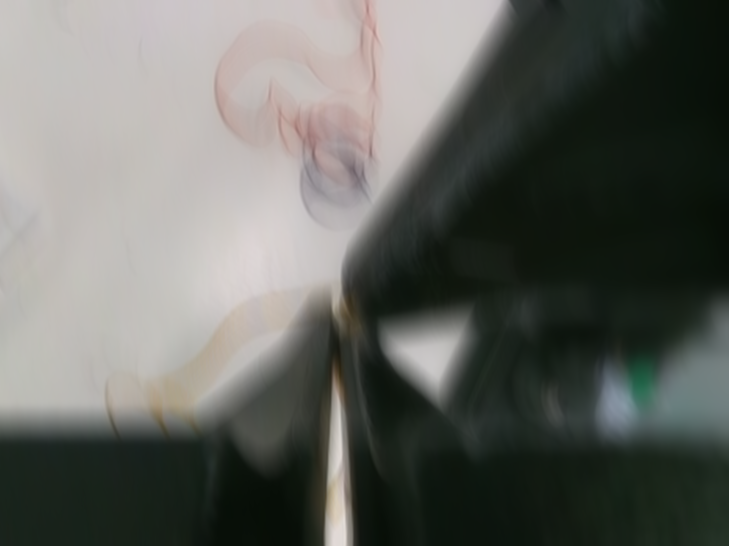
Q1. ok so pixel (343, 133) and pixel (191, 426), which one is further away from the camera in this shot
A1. Pixel (343, 133)

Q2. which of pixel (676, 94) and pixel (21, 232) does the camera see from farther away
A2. Pixel (21, 232)

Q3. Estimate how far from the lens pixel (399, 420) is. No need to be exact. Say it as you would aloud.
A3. Eight centimetres

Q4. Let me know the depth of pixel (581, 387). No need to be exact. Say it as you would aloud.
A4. Fifty-three centimetres

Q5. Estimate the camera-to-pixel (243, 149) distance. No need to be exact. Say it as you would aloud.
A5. Forty-eight centimetres

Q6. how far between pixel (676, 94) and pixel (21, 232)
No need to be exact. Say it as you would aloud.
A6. Forty centimetres

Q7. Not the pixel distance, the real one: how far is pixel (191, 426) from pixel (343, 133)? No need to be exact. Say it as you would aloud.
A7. Fifty centimetres

